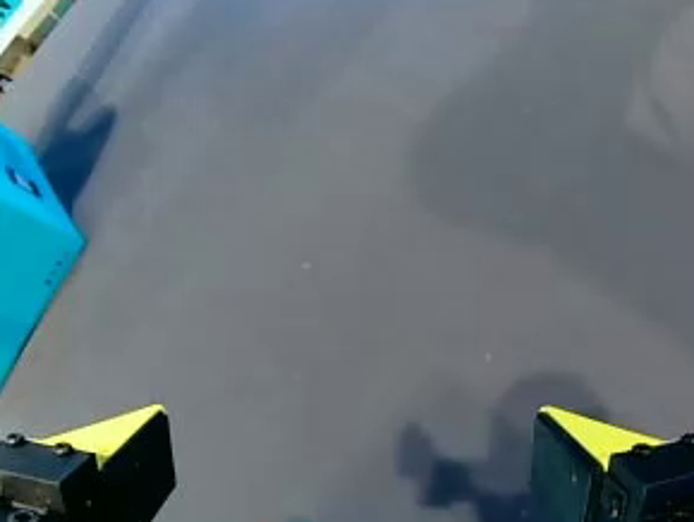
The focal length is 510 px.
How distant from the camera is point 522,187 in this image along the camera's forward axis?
0.351 meters

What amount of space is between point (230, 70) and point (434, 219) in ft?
1.045

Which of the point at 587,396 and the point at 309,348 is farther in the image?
the point at 309,348

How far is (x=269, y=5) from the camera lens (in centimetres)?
55.7

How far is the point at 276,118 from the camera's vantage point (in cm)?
47.9

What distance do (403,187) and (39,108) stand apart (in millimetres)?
729

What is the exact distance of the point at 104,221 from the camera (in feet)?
1.780

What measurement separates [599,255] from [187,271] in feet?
1.150

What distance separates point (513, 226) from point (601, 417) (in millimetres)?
147

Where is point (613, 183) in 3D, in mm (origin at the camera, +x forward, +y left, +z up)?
(322, -190, 53)

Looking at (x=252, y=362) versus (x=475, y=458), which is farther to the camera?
(x=252, y=362)

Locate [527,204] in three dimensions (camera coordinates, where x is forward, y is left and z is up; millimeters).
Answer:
(345, -130, 39)

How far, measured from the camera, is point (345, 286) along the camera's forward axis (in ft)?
1.262

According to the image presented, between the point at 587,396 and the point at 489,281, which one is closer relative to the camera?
the point at 587,396

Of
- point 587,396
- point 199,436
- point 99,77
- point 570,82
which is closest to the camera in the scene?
point 587,396

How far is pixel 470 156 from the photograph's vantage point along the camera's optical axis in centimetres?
37.8

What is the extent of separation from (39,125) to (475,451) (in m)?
0.818

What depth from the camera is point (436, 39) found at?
0.432 metres

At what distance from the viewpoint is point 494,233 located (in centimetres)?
35.0

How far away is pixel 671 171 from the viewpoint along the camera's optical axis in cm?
30.6

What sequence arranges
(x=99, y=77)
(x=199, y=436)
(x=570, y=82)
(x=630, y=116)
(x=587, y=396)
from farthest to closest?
(x=99, y=77) > (x=199, y=436) > (x=570, y=82) > (x=630, y=116) > (x=587, y=396)

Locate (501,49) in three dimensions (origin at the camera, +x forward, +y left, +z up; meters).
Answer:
(0.399, -0.135, 0.183)

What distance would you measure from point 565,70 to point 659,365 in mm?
243
